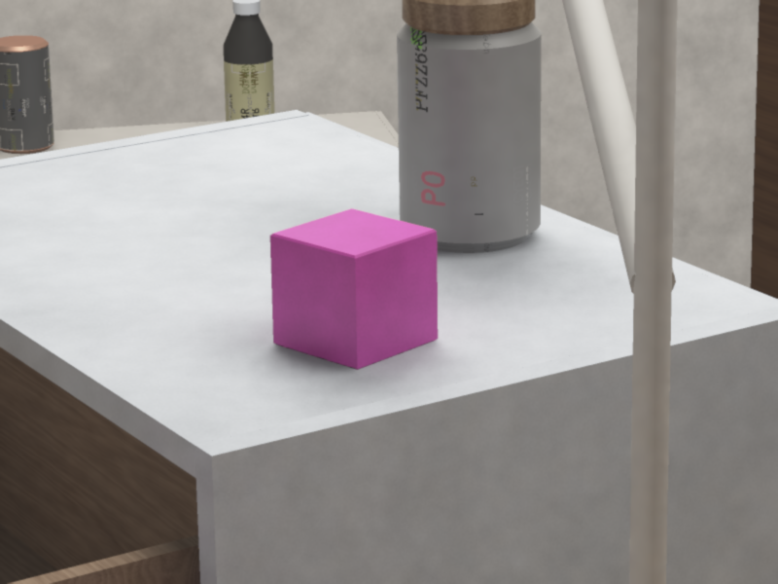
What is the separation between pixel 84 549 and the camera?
1.134 metres

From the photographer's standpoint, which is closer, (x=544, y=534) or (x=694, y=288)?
(x=544, y=534)

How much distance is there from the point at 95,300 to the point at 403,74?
0.531 feet

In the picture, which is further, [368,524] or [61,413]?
[61,413]

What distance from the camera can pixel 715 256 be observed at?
3933mm

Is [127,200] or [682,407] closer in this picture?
[682,407]

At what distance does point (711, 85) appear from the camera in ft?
12.620

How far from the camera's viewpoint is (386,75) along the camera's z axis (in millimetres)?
3751

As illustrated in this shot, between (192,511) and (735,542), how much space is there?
8.54 inches

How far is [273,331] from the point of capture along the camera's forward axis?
987mm

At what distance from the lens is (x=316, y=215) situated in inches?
45.40

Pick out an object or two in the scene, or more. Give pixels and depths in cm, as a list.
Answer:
- block (354, 287): 95.0 cm

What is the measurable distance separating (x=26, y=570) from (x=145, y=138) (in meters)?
0.238

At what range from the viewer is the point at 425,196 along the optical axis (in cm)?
109.0

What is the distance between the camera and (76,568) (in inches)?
35.23

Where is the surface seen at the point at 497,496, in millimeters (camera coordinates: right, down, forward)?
(40, 76, 954)

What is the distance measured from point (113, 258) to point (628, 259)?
37.6 cm

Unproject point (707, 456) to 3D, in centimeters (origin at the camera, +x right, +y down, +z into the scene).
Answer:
(12.4, 6.4, 100.5)
